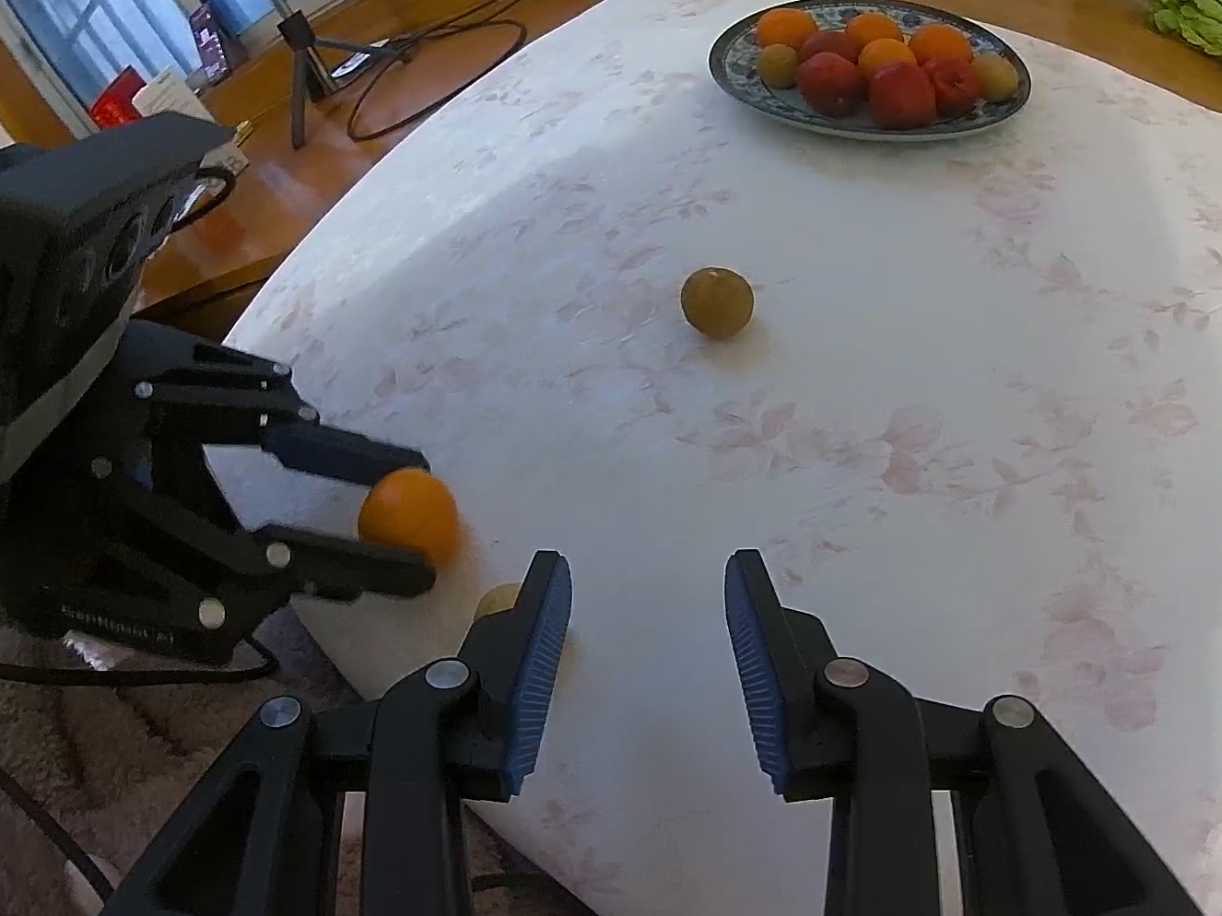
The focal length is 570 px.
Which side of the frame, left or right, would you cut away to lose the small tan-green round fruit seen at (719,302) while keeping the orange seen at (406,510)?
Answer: Right.
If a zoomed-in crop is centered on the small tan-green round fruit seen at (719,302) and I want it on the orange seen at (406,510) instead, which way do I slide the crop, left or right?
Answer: Left.
